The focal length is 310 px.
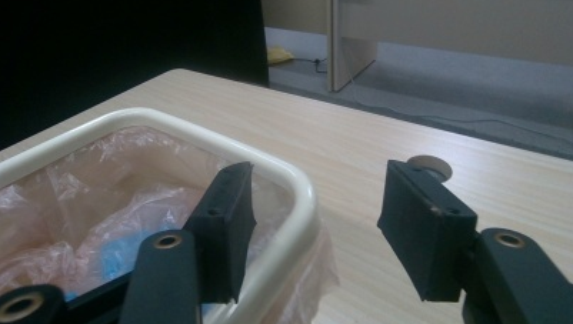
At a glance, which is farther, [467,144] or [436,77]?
[436,77]

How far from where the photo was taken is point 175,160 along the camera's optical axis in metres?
0.203

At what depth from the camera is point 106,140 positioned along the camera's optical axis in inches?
7.76

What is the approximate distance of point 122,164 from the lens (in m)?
0.208

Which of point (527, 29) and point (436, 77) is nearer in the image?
point (527, 29)

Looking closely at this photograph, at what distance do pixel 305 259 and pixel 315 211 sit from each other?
0.019m

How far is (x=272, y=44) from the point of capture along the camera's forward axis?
2.420 meters

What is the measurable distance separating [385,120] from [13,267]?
40.8 centimetres

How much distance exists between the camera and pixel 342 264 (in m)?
0.266

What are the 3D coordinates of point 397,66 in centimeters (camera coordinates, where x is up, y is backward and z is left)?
(63.0, -203.1, -73.4)

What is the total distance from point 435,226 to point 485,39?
153.5cm

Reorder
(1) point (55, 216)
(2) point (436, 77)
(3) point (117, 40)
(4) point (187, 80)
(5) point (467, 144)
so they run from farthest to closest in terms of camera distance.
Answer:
(2) point (436, 77)
(3) point (117, 40)
(4) point (187, 80)
(5) point (467, 144)
(1) point (55, 216)

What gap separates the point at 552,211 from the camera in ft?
0.946

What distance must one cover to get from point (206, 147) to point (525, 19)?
147.0cm

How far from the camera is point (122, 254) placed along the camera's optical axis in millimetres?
151

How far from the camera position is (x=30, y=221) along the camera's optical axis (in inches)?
6.85

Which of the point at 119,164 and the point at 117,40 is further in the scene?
the point at 117,40

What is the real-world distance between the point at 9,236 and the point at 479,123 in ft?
5.647

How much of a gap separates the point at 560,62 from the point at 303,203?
1.533 metres

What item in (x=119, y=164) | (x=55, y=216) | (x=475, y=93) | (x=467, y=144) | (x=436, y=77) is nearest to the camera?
(x=55, y=216)

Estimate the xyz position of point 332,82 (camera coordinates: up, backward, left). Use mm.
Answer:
(466, -1806, -267)

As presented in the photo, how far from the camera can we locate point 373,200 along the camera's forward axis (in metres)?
0.320

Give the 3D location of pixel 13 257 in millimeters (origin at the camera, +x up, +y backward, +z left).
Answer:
(-53, -170, 150)
